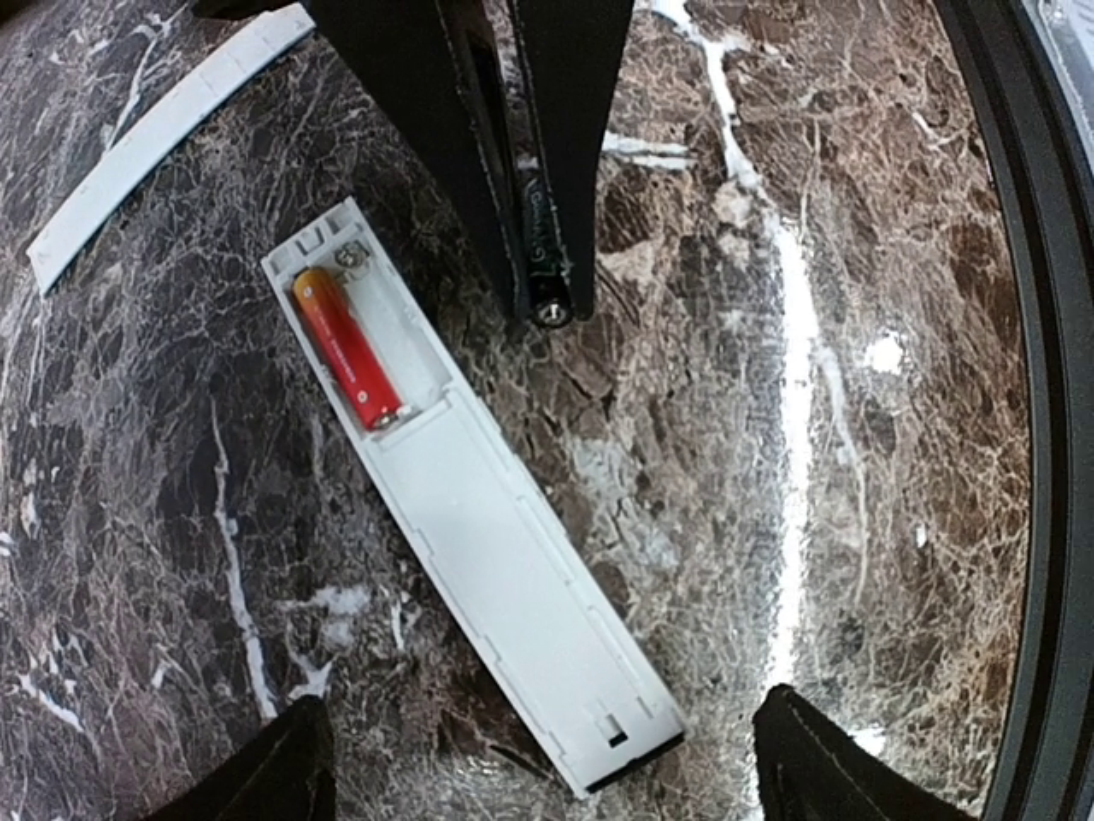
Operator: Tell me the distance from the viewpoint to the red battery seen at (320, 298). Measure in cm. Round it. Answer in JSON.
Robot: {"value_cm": 13}
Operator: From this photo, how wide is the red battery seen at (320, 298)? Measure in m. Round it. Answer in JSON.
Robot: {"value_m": 0.01}
